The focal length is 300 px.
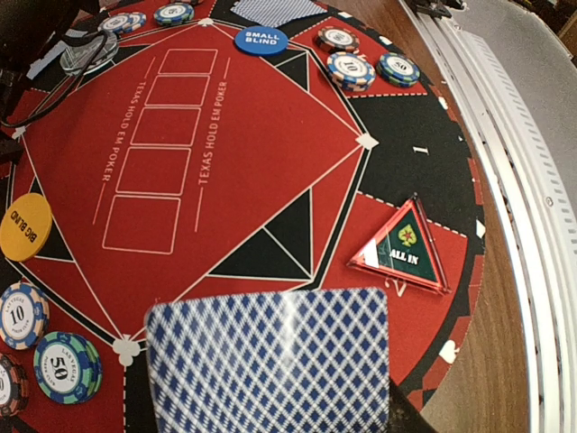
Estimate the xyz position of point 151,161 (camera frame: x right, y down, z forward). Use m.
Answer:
(-0.095, -0.041, 0.180)

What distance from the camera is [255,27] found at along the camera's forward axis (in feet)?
0.798

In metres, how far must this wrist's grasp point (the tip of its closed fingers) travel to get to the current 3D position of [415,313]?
0.102

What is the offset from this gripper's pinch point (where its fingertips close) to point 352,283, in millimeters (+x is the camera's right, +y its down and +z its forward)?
(31, -20, 76)

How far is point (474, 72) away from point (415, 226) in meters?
0.247

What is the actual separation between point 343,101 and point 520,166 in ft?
0.608

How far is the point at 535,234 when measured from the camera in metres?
0.210

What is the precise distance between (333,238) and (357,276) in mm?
26

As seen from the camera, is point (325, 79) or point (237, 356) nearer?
point (237, 356)

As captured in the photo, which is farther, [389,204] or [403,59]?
[403,59]

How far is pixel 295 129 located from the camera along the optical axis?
0.671 ft

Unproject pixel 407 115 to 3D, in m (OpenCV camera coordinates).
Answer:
(0.092, -0.092, 0.229)

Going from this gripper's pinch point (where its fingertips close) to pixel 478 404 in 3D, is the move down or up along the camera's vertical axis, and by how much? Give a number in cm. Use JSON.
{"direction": "down", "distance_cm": 6.5}

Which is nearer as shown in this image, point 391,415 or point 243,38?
point 391,415

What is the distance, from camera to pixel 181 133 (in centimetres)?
19.1

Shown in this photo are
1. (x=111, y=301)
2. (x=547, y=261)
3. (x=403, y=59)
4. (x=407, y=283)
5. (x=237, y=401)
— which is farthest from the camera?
(x=403, y=59)

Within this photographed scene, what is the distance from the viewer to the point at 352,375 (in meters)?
0.064

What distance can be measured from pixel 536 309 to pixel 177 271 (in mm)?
260

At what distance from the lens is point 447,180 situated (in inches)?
8.24

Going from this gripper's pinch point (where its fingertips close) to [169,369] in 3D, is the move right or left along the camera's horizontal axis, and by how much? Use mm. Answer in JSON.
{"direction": "left", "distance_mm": 27}

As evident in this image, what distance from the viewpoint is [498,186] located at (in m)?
0.221

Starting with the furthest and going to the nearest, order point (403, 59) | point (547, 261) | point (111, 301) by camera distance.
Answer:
point (403, 59) > point (547, 261) > point (111, 301)

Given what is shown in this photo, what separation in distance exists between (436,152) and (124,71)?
26.8 cm

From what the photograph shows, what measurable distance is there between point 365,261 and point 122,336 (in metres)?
0.143

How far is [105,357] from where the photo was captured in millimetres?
132

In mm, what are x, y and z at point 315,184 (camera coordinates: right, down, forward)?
(11, -26, 190)

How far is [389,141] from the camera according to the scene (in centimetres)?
21.5
